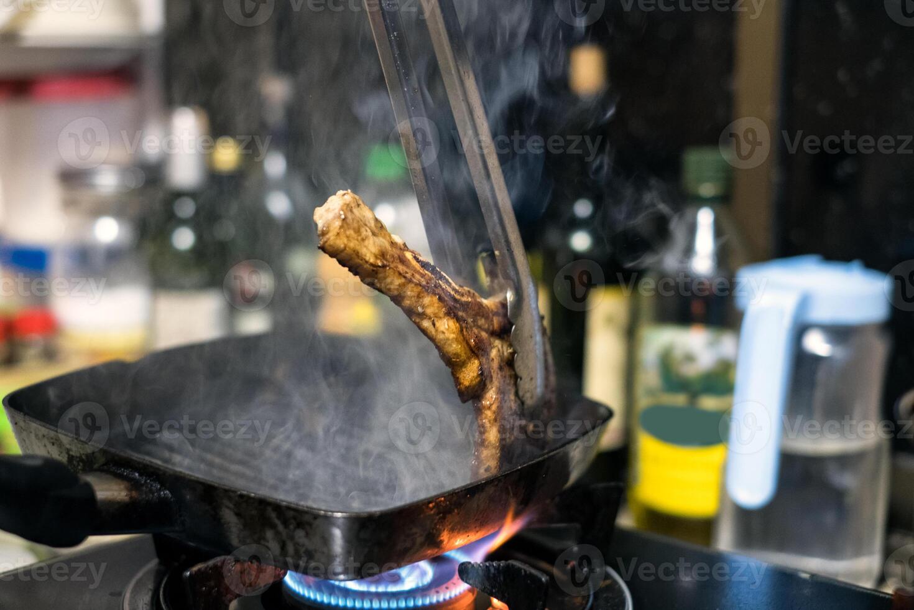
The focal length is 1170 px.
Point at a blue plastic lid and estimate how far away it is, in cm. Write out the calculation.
Position in the image: (819, 288)
Edges: (737, 275), (888, 303)
Span in the image = √((888 − 737)² + (303 − 275)²) = 154 px
Real span ≈ 10.3 cm
Depth = focal length × real span / span in the image = 1170 × 10.3 / 154 = 78.3 cm
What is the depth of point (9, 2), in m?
0.996
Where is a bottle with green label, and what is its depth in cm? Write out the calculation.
Position in the image: (686, 358)
Edges: (670, 534), (708, 147)
Span in the image = √((708 − 670)² + (534 − 147)²) = 389 px
Real span ≈ 29.4 cm
Depth = focal length × real span / span in the image = 1170 × 29.4 / 389 = 88.4 cm
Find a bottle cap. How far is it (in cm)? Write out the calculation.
Position in the image: (186, 150)
Edges: (184, 190), (189, 107)
Span in the image = √((189 − 184)² + (190 − 107)²) = 83 px
Real span ≈ 7.4 cm
Depth = focal length × real span / span in the image = 1170 × 7.4 / 83 = 104.3 cm
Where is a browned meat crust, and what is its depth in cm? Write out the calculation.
Position in the image: (433, 315)
Edges: (336, 194), (517, 419)
Span in the image = √((517 − 336)² + (419 − 194)²) = 289 px
Real span ≈ 15.4 cm
Depth = focal length × real span / span in the image = 1170 × 15.4 / 289 = 62.3 cm
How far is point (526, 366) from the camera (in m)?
0.652
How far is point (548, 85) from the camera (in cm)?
97.1
